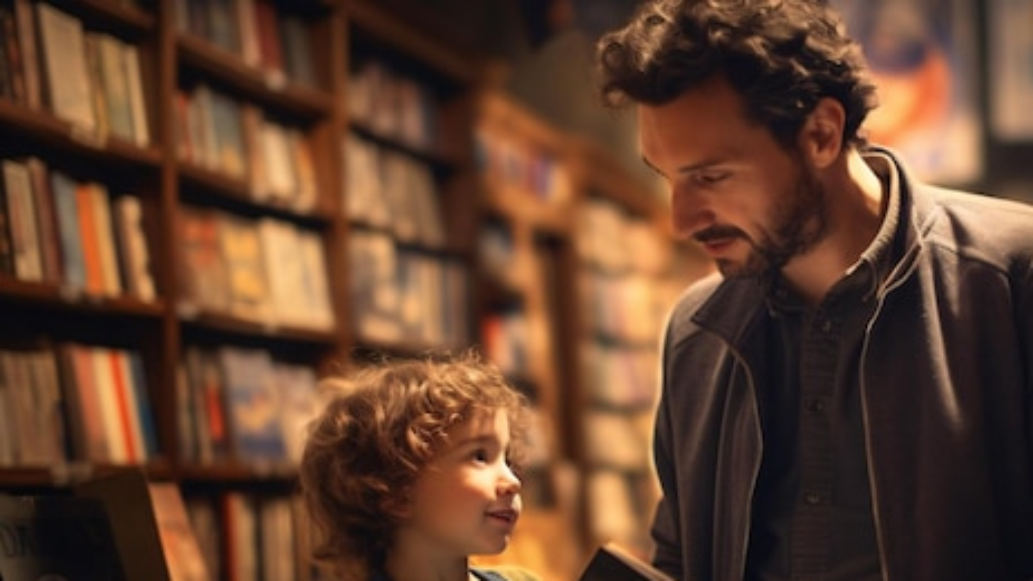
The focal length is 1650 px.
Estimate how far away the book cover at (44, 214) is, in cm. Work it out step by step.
Edge pixels: (35, 157), (55, 284)
Real size ≈ 30.9 cm
Size in pixels = √((55 − 35)² + (284 − 157)²) = 129 px
Depth = focal length × real size / size in pixels = 1650 × 30.9 / 129 = 395.2 cm
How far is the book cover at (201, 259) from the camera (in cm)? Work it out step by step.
Edge pixels: (195, 207), (209, 309)
Real size ≈ 29.8 cm
Size in pixels = √((209 − 195)² + (309 − 207)²) = 103 px
Depth = focal length × real size / size in pixels = 1650 × 29.8 / 103 = 477.4 cm
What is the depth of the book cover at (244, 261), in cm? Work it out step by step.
Edge pixels: (235, 216), (252, 320)
Real size ≈ 31.6 cm
Size in pixels = √((252 − 235)² + (320 − 216)²) = 105 px
Depth = focal length × real size / size in pixels = 1650 × 31.6 / 105 = 496.6 cm
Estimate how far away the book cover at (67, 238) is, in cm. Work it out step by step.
Edge pixels: (62, 174), (75, 290)
Real size ≈ 28.8 cm
Size in pixels = √((75 − 62)² + (290 − 174)²) = 117 px
Depth = focal length × real size / size in pixels = 1650 × 28.8 / 117 = 406.2 cm
